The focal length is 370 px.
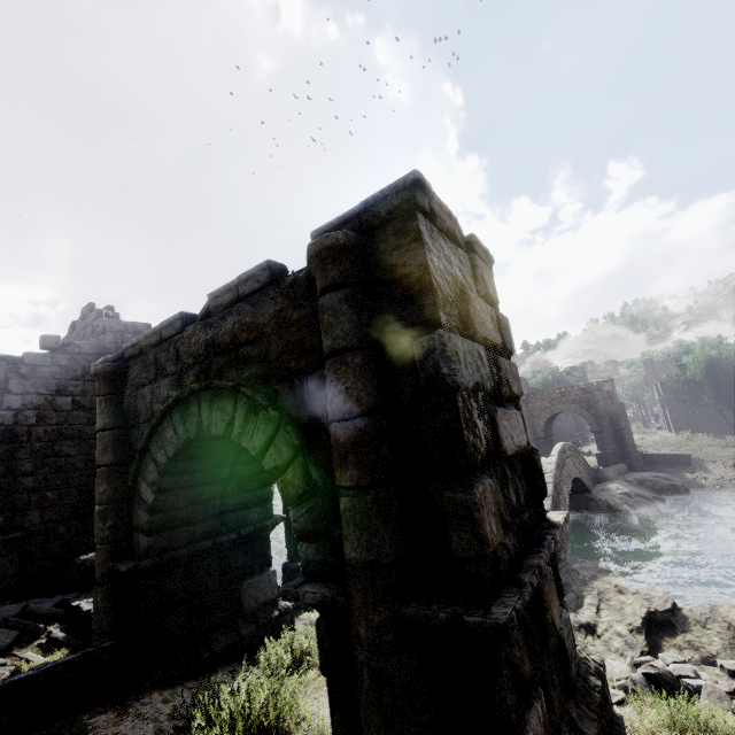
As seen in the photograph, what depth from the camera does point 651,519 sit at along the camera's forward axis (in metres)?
19.0

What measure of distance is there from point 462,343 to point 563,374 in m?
72.6

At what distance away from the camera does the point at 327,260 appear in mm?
3664

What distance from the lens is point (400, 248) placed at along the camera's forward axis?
140 inches

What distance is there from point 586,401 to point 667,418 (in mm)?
22148

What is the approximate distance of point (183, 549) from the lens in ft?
20.4

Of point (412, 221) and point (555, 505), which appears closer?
point (412, 221)

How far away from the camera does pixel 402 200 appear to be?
11.5 feet

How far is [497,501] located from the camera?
3504mm

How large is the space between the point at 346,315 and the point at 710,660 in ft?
31.7

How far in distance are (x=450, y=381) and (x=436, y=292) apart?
850 millimetres

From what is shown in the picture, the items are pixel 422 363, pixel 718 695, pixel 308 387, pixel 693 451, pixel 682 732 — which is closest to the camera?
pixel 422 363

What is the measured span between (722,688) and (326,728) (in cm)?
641

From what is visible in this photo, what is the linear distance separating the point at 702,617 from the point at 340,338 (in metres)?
10.9

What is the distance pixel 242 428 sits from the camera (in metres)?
4.70

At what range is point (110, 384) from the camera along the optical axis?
22.1 feet

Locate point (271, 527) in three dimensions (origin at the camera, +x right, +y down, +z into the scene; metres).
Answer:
(-2.05, 3.42, 7.86)

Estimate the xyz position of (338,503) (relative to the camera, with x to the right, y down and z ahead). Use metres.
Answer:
(-0.30, 1.40, 3.77)

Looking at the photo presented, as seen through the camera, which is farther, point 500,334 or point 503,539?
point 500,334

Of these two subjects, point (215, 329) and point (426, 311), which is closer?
point (426, 311)

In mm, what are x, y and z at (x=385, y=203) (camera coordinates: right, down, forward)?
(176, -1615, 3627)

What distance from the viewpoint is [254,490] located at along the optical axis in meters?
7.57

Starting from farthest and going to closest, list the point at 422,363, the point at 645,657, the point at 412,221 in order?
the point at 645,657 > the point at 412,221 > the point at 422,363
